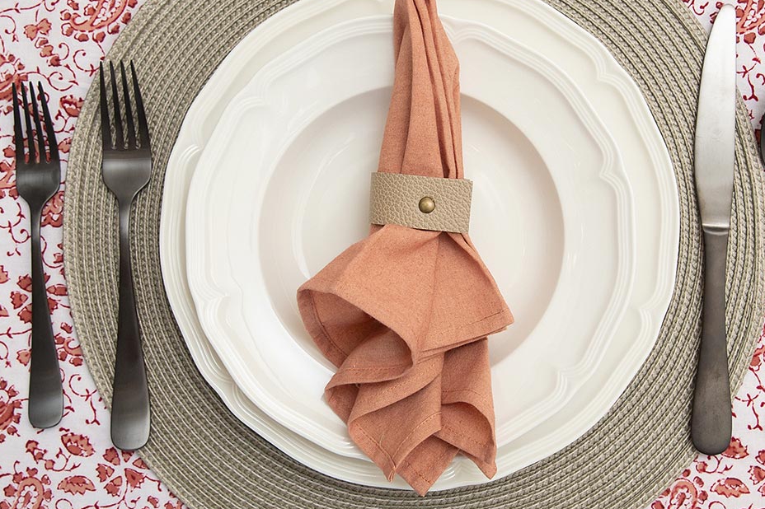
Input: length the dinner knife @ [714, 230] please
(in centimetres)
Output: The actual length of the dinner knife @ [714, 230] is close to 24.6cm.
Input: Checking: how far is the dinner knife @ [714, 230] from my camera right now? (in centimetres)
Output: The dinner knife @ [714, 230] has a depth from the camera of 59.1cm.
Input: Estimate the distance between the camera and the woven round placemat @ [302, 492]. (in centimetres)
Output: As far as I can tell, the woven round placemat @ [302, 492] is 59.3cm from the camera.
